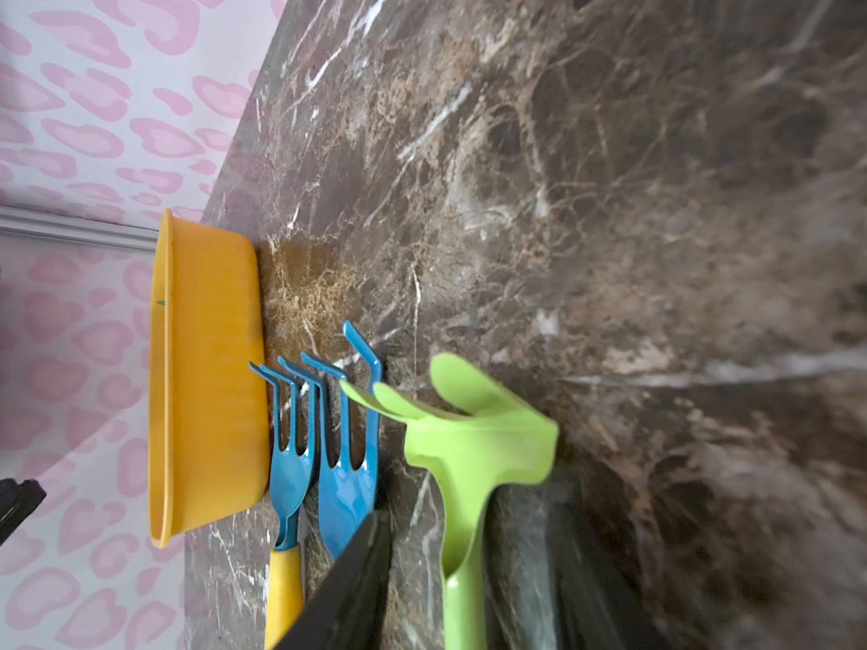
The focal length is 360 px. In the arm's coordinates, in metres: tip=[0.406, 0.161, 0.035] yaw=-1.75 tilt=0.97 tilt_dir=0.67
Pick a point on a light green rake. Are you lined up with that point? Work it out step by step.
Light green rake: at (478, 444)
Spot straight below the gripper: (528, 515)
Gap right in the picture: about -0.015 m
Gap up in the picture: about 0.018 m
Picture right, in the arm's axes = (cos(yaw), sin(yaw)) = (cos(-1.75), sin(-1.75)) = (-0.178, -0.984)
Picture up, in the arm's axes = (-sin(yaw), cos(yaw)) = (0.984, -0.178)
Move = gap right * picture right + gap up * picture up = -0.015 * (-0.178, -0.984) + 0.018 * (0.984, -0.178) = (0.020, 0.012) m
Target = tip + move = (0.406, 0.161) + (0.020, 0.012) = (0.426, 0.173) m
Distance to move = sqrt(0.020^2 + 0.012^2) = 0.023 m
Lined up (within 0.02 m)? 0.023 >= 0.02, so no
